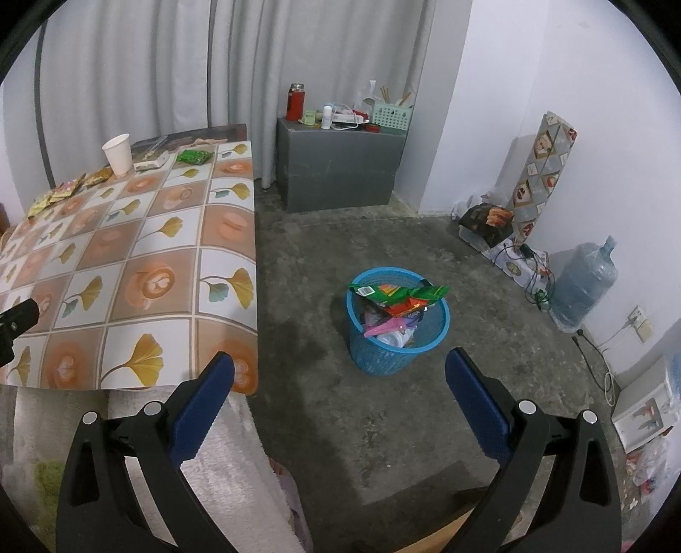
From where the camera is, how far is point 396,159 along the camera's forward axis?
1.163 m

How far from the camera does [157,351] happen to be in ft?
0.572

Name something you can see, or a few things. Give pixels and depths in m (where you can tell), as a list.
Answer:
- grey cabinet (341, 170): 1.115 m
- water jug (585, 285)
- blue basket (398, 328): 0.504 m

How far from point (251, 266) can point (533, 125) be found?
1675 millimetres

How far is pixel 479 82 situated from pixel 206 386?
4.680ft

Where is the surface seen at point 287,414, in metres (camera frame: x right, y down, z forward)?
(-0.123, 0.334, 0.587)

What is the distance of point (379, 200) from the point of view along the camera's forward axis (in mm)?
1323

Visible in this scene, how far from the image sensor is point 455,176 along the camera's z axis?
122.5cm

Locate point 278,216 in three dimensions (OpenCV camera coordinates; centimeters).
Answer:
(-27.2, -30.2, 118.1)

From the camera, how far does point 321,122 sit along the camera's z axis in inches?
38.20

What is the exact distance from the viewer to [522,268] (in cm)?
101.9

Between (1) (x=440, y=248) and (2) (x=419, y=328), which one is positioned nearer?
(2) (x=419, y=328)

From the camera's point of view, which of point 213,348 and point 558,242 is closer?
point 213,348

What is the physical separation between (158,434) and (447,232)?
1.407 meters

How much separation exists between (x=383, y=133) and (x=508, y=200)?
0.858 m

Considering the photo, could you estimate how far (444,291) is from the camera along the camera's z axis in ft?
1.756

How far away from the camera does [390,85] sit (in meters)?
1.150

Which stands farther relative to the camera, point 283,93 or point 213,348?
point 283,93
